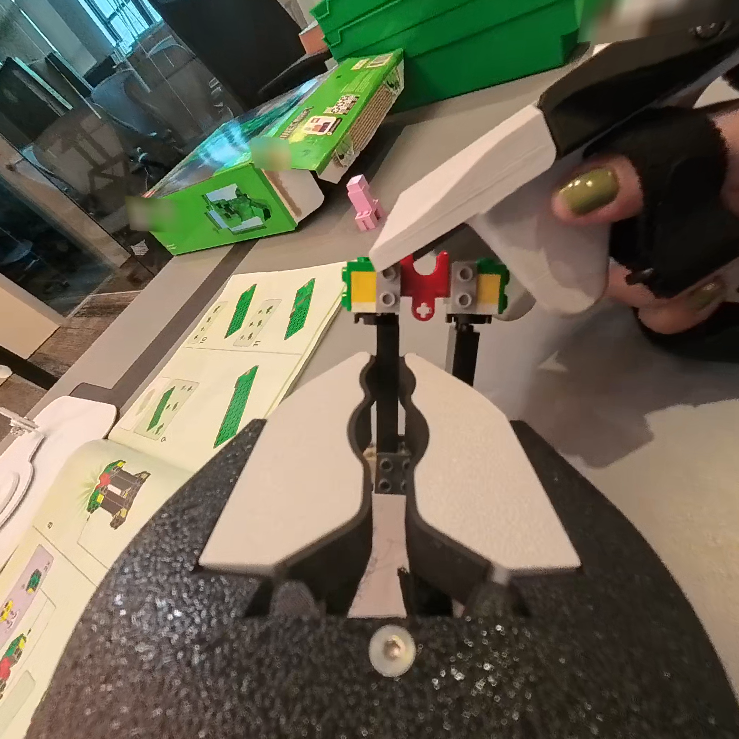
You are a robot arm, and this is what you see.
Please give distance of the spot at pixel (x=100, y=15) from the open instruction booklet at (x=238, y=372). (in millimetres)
around 6155 millimeters
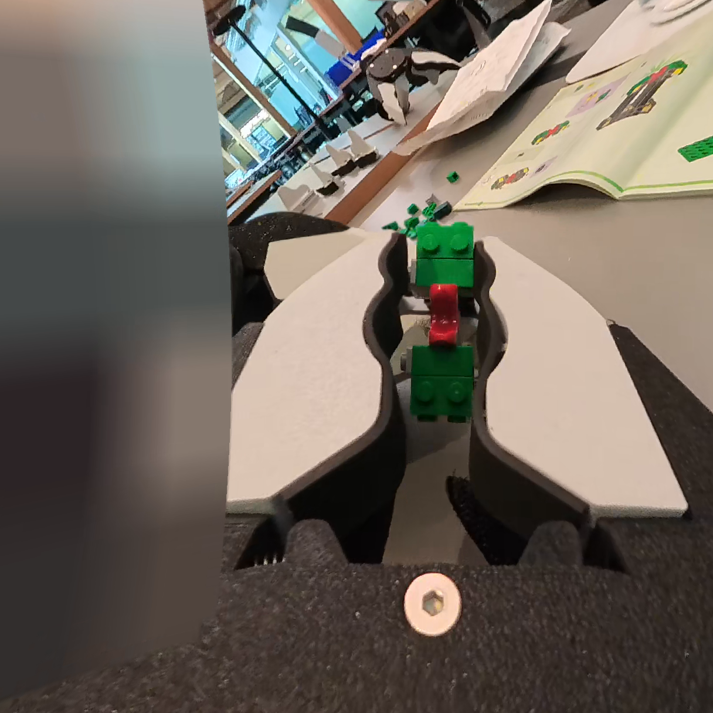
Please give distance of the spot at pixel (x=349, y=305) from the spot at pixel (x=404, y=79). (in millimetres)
around 835 millimeters
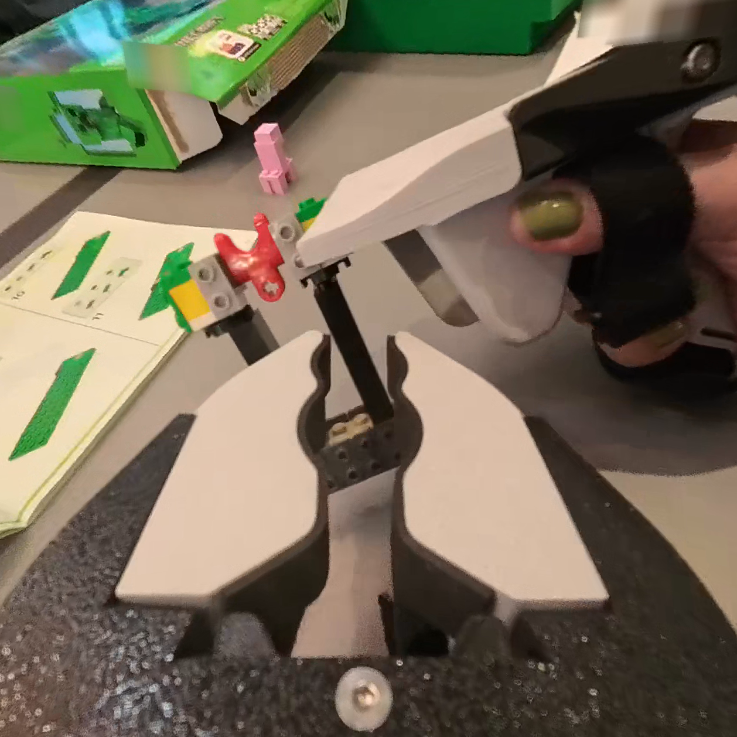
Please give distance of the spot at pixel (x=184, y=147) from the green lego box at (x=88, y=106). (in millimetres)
around 79 millimeters
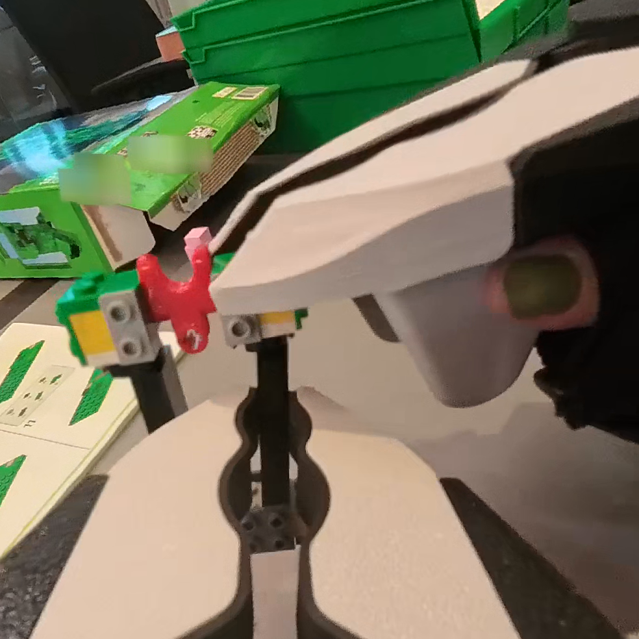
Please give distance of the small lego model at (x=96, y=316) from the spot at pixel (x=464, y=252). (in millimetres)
around 75 millimeters
